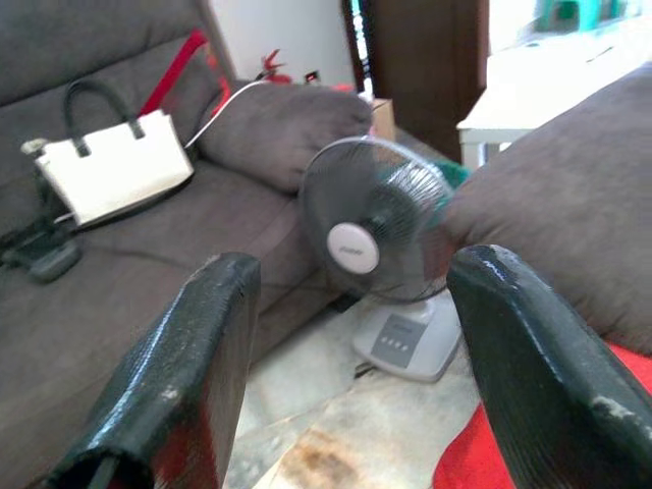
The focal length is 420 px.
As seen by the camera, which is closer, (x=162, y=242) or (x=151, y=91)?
(x=162, y=242)

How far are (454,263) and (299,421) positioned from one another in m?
0.92

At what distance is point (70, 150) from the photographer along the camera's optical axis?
2.987 ft

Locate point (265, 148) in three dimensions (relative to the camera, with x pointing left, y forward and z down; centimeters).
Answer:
(13.8, 90.1, -21.0)

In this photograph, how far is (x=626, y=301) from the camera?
413 millimetres

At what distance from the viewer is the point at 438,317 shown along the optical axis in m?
1.00

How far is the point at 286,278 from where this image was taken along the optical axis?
0.89 metres

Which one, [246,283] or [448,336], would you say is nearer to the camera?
[246,283]

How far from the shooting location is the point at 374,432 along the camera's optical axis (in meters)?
0.88

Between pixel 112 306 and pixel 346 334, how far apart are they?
57.8 centimetres

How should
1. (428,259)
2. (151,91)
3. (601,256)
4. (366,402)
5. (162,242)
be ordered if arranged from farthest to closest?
(151,91), (366,402), (162,242), (428,259), (601,256)

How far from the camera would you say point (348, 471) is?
2.715 ft

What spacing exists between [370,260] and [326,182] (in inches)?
6.37

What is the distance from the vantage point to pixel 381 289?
0.78m

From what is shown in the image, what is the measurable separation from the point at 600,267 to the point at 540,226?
0.07m

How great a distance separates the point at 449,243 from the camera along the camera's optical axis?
539mm

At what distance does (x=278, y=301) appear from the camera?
3.019 ft

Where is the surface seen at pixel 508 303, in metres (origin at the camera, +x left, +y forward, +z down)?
(-0.032, 0.073, 0.011)

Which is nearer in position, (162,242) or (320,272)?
(162,242)

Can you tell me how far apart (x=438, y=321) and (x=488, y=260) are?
0.95 m

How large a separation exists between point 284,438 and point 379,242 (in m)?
0.51

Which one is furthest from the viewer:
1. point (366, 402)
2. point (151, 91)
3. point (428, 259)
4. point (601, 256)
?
point (151, 91)

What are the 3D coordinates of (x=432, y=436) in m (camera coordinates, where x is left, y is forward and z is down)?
(-0.215, 0.845, 0.398)
